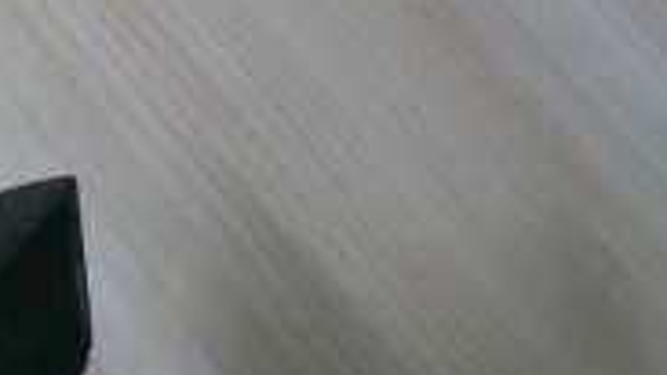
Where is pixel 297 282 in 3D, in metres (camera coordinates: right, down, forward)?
(-0.006, 0.015, 0.127)

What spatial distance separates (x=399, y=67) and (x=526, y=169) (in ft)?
0.09

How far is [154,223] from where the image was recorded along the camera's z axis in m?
0.13

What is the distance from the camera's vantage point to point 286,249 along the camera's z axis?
0.13 metres

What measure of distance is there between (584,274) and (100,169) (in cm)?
8.0

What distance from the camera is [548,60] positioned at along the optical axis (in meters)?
0.13

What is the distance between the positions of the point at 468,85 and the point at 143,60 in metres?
0.05

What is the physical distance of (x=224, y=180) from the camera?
13.0 centimetres

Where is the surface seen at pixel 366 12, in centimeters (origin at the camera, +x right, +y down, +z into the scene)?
(0.6, -2.9, 13.1)

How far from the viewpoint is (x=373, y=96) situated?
13.0 cm

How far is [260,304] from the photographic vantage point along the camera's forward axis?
12.7cm

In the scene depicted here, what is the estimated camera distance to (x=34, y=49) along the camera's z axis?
13.4 centimetres

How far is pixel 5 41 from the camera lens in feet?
0.44

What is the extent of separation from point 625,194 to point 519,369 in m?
0.03

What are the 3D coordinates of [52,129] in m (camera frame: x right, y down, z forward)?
(-0.047, -0.010, 0.132)

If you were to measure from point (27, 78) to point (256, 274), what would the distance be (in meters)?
0.05

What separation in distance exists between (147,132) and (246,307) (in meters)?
0.03

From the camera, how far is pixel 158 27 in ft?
0.44
